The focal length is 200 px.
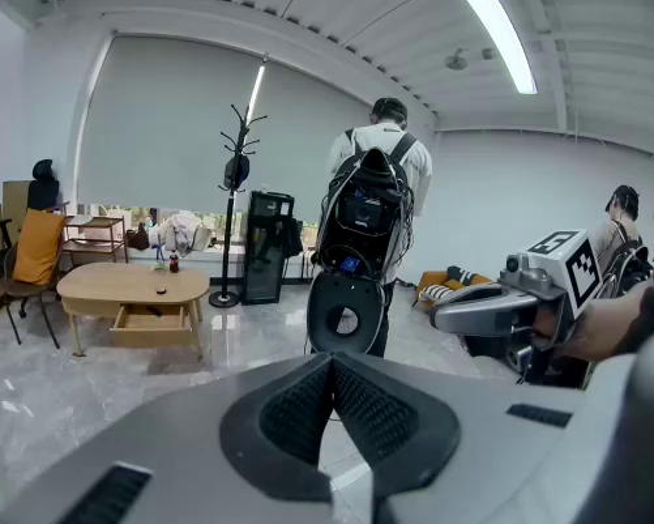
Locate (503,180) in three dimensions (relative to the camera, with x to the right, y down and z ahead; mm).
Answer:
(2443, -1083, 2060)

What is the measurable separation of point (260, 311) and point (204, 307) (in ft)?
1.728

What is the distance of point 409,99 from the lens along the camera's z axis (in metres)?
2.198

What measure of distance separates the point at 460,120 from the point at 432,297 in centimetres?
272.9

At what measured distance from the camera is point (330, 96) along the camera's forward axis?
6.578 ft

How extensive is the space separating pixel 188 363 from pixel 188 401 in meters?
1.423

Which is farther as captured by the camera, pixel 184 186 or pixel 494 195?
pixel 494 195

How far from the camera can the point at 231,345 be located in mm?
1316

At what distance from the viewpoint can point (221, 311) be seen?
5.407 ft

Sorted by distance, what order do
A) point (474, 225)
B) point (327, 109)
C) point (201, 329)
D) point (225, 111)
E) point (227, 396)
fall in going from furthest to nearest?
point (474, 225) → point (327, 109) → point (225, 111) → point (201, 329) → point (227, 396)

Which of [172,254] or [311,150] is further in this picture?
[311,150]

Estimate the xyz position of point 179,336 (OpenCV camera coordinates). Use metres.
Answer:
(-0.726, 0.379, 0.817)

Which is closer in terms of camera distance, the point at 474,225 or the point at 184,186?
the point at 184,186

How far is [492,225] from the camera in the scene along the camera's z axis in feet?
7.356

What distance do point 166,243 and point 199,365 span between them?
1.271 metres

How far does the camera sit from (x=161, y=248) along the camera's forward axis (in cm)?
161.1

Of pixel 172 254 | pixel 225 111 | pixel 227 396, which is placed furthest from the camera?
pixel 225 111

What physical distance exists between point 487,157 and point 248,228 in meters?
3.304

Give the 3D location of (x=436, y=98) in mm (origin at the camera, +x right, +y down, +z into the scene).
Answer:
(1579, -2305, 2075)

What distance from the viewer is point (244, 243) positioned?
5.425 ft

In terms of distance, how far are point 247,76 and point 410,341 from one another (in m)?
3.245

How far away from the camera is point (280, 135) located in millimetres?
1922

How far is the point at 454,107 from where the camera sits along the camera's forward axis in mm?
2106
